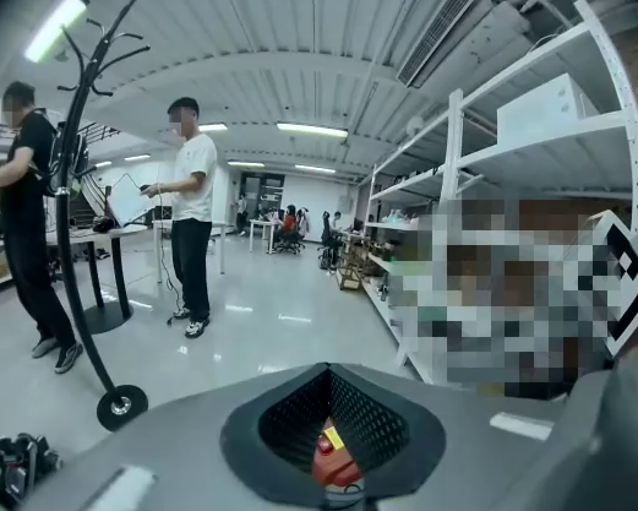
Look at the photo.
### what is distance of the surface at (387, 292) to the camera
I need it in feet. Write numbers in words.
Seven feet

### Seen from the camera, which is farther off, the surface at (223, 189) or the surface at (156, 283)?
The surface at (223, 189)

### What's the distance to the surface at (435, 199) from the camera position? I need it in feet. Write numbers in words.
Six feet

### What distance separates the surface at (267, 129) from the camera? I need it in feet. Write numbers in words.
Twelve feet

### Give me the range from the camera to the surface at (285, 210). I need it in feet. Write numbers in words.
Seventeen feet

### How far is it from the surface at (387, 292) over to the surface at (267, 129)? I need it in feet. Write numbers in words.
Fourteen feet

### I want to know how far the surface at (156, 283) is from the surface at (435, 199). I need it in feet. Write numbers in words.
Eleven feet

